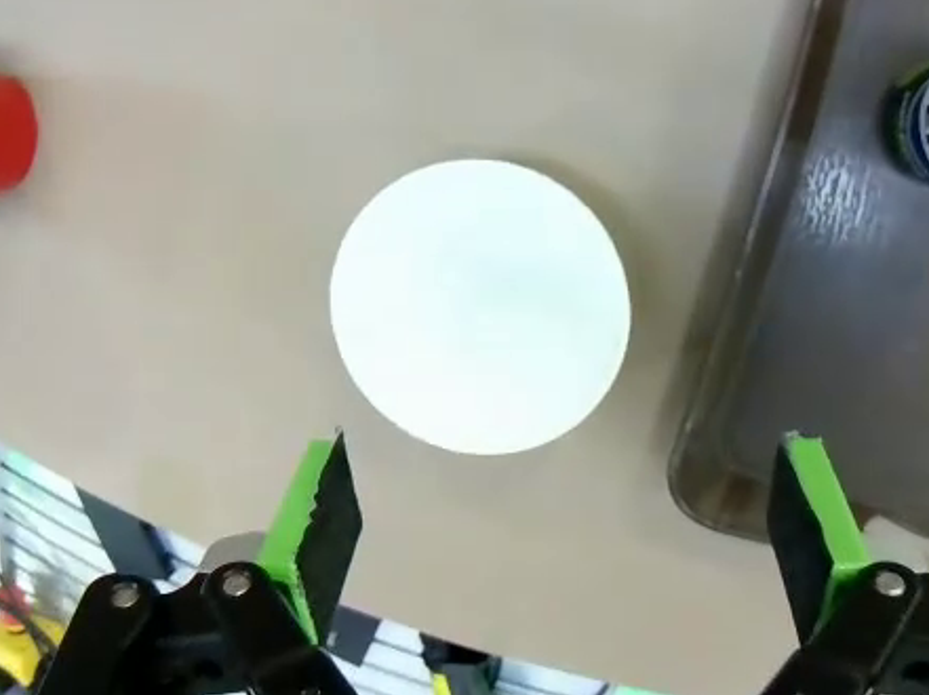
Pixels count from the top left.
the loose bowl seen at (x=483, y=310) est. width ... 11.2 cm
